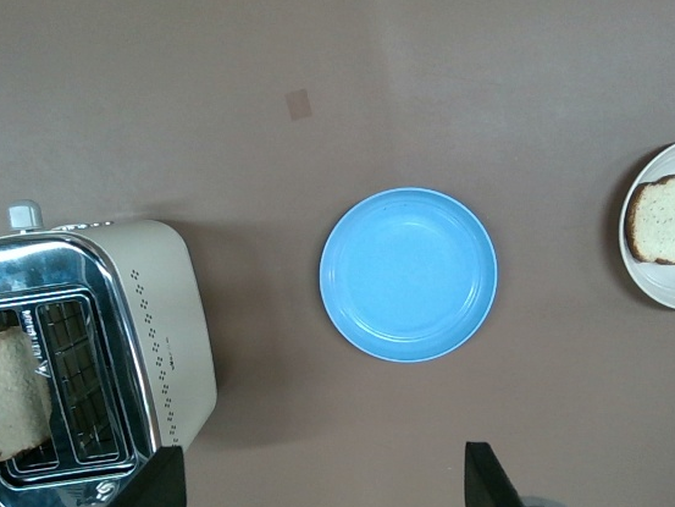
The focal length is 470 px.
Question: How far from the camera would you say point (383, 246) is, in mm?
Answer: Roughly 539 mm.

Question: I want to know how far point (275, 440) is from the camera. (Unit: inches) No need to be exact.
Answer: Roughly 23 in.

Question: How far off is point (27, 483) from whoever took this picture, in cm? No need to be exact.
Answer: Roughly 40 cm.

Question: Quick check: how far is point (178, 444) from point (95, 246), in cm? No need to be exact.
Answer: Roughly 19 cm.

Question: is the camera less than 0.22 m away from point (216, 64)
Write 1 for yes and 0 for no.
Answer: 0

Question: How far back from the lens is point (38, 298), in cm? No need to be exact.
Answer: Roughly 38 cm.

